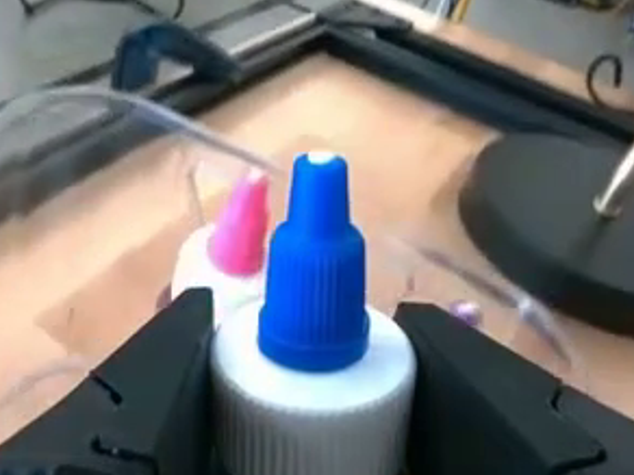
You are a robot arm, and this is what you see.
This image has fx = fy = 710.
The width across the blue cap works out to 1.2 centimetres.
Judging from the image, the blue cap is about 2.6 centimetres long.
